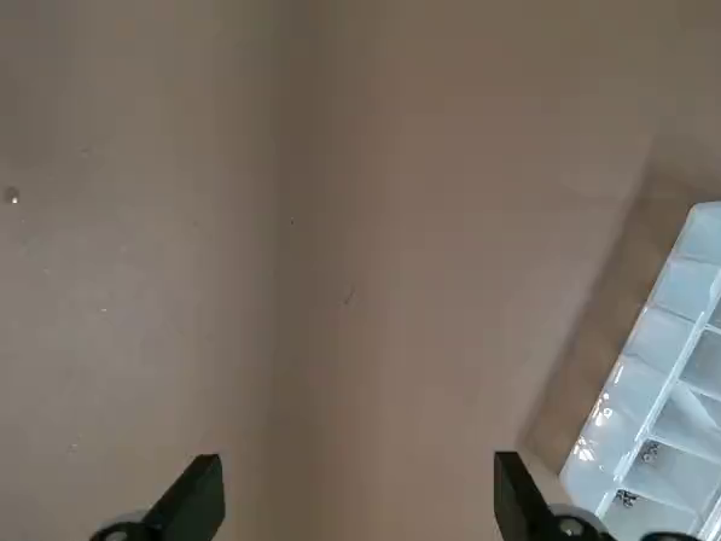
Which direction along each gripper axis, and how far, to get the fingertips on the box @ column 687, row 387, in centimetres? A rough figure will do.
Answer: 29 to the right / 7 down / 27 forward
